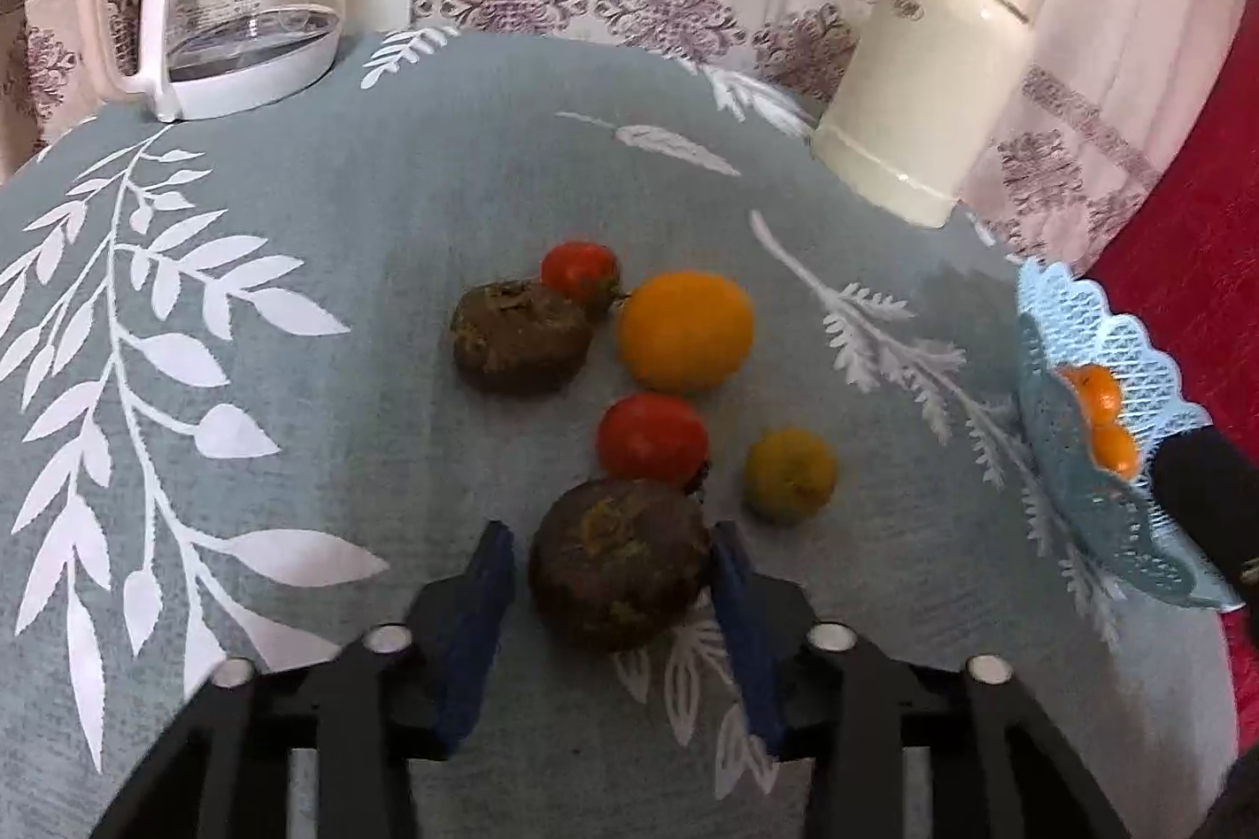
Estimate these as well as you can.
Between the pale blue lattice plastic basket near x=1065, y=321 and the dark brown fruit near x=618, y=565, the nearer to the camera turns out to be the dark brown fruit.
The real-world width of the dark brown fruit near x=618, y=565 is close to 38 millimetres.
